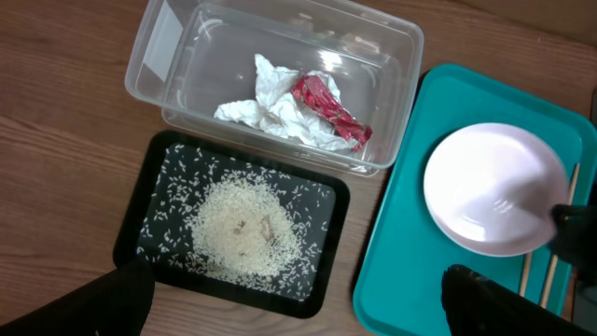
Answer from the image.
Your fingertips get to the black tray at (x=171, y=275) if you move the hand 6.8 inches to the left, 9.3 inches down and 9.1 inches forward.
